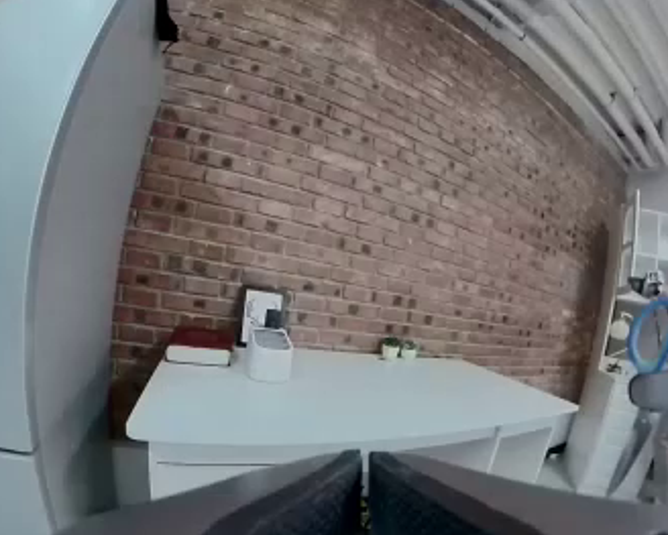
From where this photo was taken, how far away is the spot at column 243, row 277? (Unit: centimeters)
The spot at column 243, row 277 sits about 101.9 cm away.
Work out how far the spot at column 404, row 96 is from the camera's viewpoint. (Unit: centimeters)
125.7 cm from the camera.
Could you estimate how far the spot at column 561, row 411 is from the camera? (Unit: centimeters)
Looks like 75.6 cm.
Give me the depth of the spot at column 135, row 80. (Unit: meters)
Close to 0.593 m.
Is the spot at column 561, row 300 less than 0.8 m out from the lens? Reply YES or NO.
NO.
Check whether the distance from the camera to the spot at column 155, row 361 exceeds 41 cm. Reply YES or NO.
YES.
